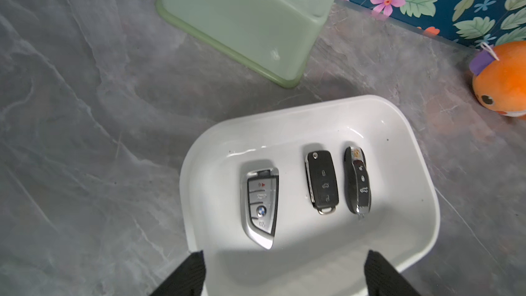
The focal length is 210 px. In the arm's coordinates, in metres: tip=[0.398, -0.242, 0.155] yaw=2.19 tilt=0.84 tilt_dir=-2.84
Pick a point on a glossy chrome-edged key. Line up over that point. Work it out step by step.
Glossy chrome-edged key: pixel (358, 179)
Where the gripper would land: (248, 237)
Gap right in the image ~ 0.125 m
Gap up in the image ~ 0.057 m
Image right, in the arm's axes = (cos(yaw), sin(yaw)) = (cos(2.19), sin(2.19)) = (-0.580, 0.814)
Image up, in the arm's axes = (-sin(yaw), cos(yaw)) = (-0.814, -0.580)
Move = gap right * image right + gap up * image up = 0.125 * (-0.580, 0.814) + 0.057 * (-0.814, -0.580) = (-0.119, 0.069) m
Target = tip + move = (0.398, -0.242) + (-0.119, 0.069) = (0.279, -0.173) m
Length of the move = sqrt((-0.119)**2 + 0.069**2) = 0.138 m
Lined up to begin with (within 0.02 m)? 0.138 >= 0.02, so no
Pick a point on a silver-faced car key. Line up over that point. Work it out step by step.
Silver-faced car key: pixel (260, 206)
Where the gripper would land: (248, 237)
Gap right in the image ~ 0.010 m
Gap up in the image ~ 0.027 m
Image right, in the arm's axes = (cos(yaw), sin(yaw)) = (cos(2.19), sin(2.19)) = (-0.580, 0.814)
Image up, in the arm's axes = (-sin(yaw), cos(yaw)) = (-0.814, -0.580)
Move = gap right * image right + gap up * image up = 0.010 * (-0.580, 0.814) + 0.027 * (-0.814, -0.580) = (-0.028, -0.008) m
Target = tip + move = (0.398, -0.242) + (-0.028, -0.008) = (0.370, -0.250) m
Length of the move = sqrt((-0.028)**2 + (-0.008)**2) = 0.029 m
Lined up to begin with (within 0.02 m)? 0.029 >= 0.02, so no
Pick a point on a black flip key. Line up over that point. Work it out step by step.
Black flip key: pixel (322, 181)
Where the gripper would land: (248, 237)
Gap right in the image ~ 0.079 m
Gap up in the image ~ 0.054 m
Image right, in the arm's axes = (cos(yaw), sin(yaw)) = (cos(2.19), sin(2.19)) = (-0.580, 0.814)
Image up, in the arm's axes = (-sin(yaw), cos(yaw)) = (-0.814, -0.580)
Move = gap right * image right + gap up * image up = 0.079 * (-0.580, 0.814) + 0.054 * (-0.814, -0.580) = (-0.090, 0.033) m
Target = tip + move = (0.398, -0.242) + (-0.090, 0.033) = (0.308, -0.209) m
Length of the move = sqrt((-0.090)**2 + 0.033**2) = 0.096 m
Lined up to begin with (within 0.02 m)? 0.096 >= 0.02, so no
